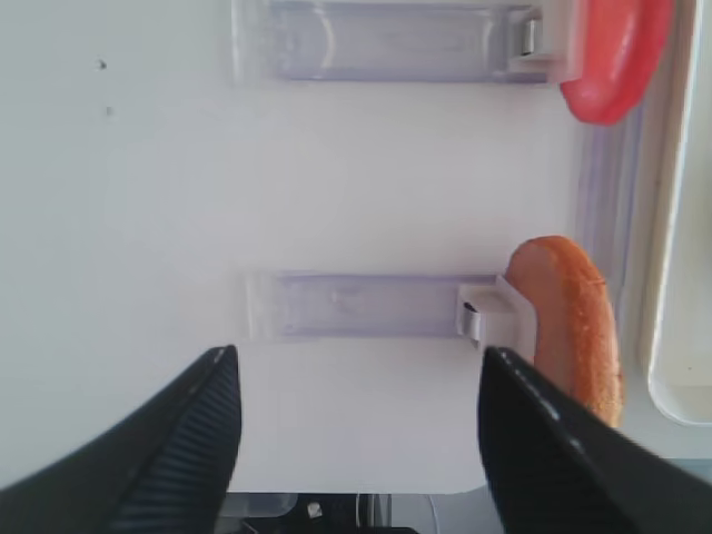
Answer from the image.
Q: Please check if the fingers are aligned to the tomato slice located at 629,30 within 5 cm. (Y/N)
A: N
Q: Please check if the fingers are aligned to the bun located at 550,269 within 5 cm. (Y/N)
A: N
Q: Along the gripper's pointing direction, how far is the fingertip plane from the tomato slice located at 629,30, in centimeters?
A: 11.1 cm
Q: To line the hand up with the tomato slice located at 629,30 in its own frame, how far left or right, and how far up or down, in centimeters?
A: 9.9 cm right, 6.9 cm up
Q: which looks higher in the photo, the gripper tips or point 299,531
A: the gripper tips
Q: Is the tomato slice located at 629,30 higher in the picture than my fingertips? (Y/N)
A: Y
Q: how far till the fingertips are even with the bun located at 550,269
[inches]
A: 3.3 in
